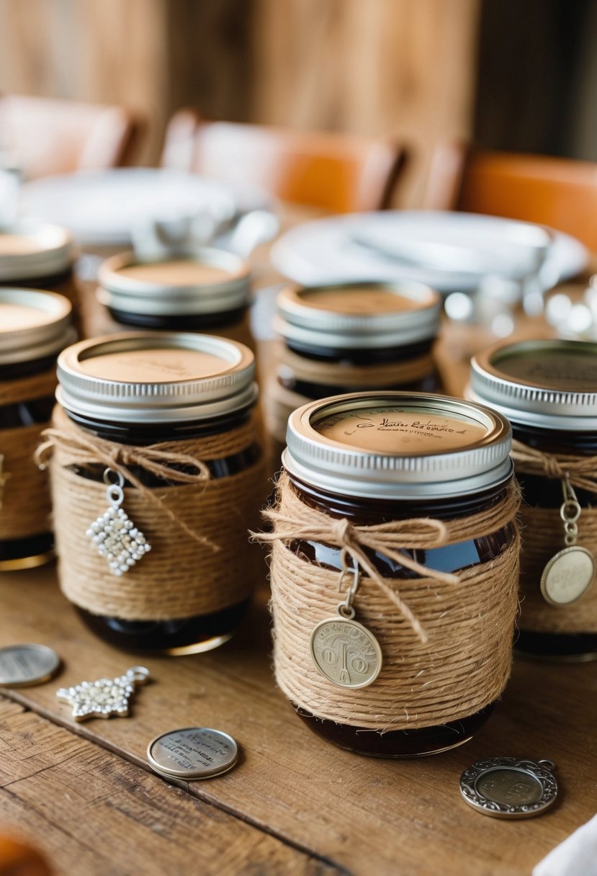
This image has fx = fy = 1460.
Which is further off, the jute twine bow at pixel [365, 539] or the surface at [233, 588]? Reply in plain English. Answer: the surface at [233, 588]
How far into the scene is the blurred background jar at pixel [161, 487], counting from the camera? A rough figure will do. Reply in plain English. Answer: Around 53cm.
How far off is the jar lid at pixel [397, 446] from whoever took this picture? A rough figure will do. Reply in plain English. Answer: 49cm, roughly.
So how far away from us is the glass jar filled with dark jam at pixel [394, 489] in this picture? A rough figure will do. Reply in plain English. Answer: Looks like 46cm.
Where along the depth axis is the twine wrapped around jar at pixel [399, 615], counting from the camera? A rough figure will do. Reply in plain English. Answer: Looks like 47cm.
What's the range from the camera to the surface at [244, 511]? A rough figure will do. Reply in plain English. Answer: I'd say 56cm.
